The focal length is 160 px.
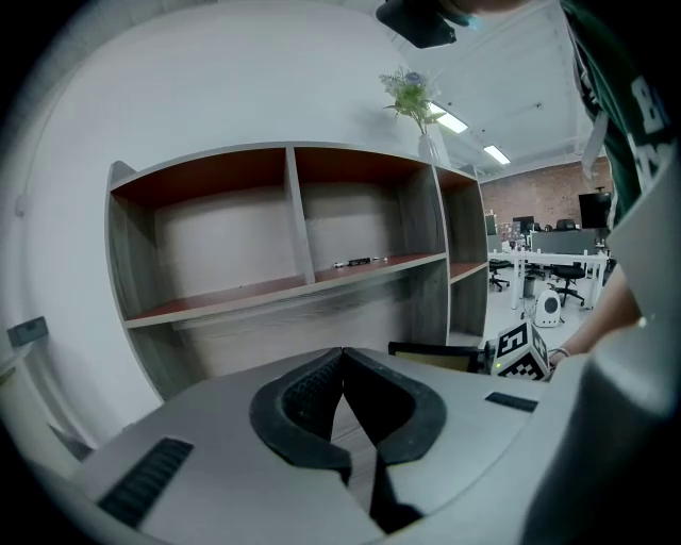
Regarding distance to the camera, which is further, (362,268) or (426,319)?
(426,319)

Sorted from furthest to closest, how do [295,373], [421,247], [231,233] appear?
[421,247] > [231,233] > [295,373]

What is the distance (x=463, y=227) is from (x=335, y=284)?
58.6cm

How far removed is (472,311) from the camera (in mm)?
546

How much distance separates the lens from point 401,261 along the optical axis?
12.40 inches

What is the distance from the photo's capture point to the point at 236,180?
270mm

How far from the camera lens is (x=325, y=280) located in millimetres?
242

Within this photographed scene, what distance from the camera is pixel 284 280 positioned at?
0.307 m

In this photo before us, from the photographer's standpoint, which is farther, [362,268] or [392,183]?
[392,183]

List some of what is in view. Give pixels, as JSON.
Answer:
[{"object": "plant", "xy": [415, 101]}]

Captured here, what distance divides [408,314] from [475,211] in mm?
451

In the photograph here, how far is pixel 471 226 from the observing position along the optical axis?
1.621 feet

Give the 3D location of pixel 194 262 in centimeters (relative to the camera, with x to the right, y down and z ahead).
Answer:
(-32.4, -2.0, 27.7)

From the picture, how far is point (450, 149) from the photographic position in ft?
9.646

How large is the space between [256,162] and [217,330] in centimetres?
36.4

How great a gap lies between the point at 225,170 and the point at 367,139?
39.7 cm

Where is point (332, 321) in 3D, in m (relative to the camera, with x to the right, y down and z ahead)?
(-0.025, 0.127, 0.394)

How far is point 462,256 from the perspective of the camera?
553mm
